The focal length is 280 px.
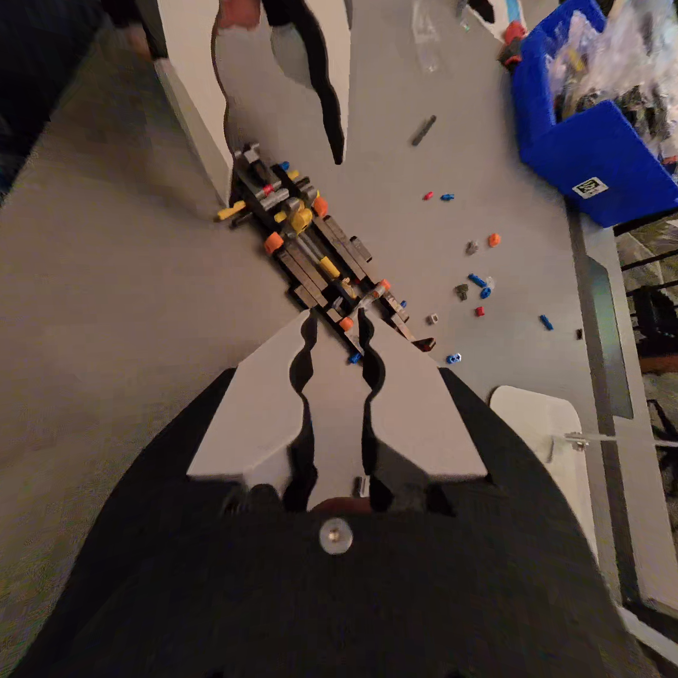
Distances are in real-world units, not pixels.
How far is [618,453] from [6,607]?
22.52 inches

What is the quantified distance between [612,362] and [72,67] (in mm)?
671

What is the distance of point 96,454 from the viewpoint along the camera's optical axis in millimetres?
132

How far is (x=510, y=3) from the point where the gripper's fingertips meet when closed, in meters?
0.876

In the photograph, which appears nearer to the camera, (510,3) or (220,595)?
(220,595)

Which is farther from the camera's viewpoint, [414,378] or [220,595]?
[414,378]

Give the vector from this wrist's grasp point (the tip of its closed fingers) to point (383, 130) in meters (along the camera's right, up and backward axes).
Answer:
(0.044, 0.192, -0.130)

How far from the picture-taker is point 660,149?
38.8 centimetres

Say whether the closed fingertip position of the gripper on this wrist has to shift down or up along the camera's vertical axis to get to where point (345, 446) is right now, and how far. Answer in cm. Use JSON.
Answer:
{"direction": "down", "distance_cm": 8.8}

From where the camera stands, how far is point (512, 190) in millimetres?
389

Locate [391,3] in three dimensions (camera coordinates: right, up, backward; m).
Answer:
(0.062, 0.399, -0.338)

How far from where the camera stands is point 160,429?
0.480 ft

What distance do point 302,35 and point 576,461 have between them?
0.448 metres

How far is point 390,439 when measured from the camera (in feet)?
0.232

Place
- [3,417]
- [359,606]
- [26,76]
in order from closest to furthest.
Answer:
[359,606] → [3,417] → [26,76]

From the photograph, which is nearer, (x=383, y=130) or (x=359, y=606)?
(x=359, y=606)

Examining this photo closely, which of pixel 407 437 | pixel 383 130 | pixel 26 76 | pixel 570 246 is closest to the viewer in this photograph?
pixel 407 437

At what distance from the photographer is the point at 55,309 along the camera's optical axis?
5.36 inches

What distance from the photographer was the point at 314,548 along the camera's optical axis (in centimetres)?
4.8

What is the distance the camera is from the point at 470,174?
345mm

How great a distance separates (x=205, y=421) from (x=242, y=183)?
0.558ft

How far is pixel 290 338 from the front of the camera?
0.354 feet

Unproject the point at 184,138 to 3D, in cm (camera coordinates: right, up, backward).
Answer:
(-10.0, 13.0, -18.4)

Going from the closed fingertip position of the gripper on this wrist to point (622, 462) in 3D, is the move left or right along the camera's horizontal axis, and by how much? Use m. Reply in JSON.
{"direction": "right", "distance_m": 0.380}

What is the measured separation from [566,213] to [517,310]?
0.270m

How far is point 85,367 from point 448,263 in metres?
0.293

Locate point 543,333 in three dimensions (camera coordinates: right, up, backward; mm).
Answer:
(252, 7, -351)
